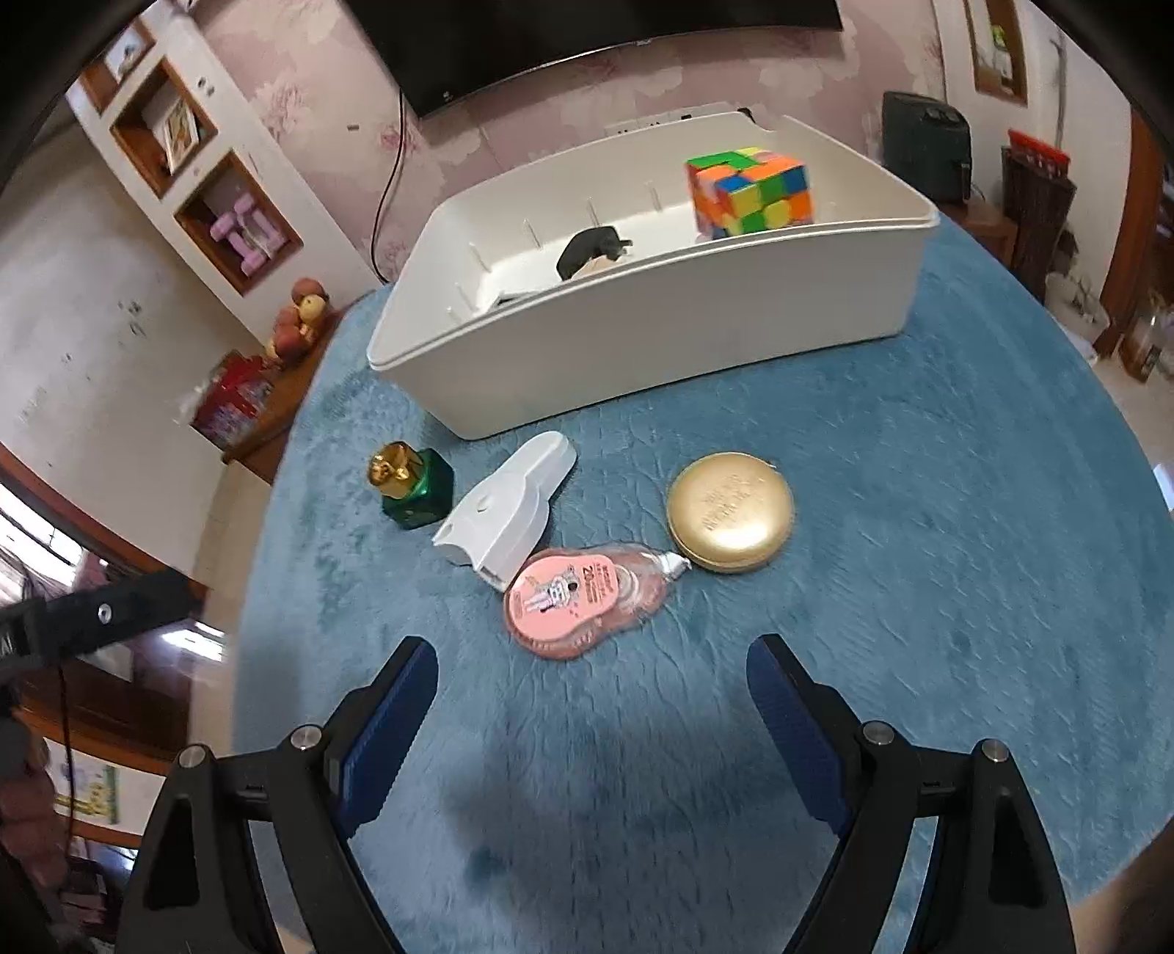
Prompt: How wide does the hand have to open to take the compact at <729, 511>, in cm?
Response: 5.3 cm.

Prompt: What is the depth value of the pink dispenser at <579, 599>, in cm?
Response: 17.8 cm.

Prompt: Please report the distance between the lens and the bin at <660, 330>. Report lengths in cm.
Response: 20.0 cm.

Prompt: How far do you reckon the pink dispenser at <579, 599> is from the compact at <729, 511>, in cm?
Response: 6.9 cm.

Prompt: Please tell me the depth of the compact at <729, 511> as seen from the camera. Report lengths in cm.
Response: 17.5 cm.

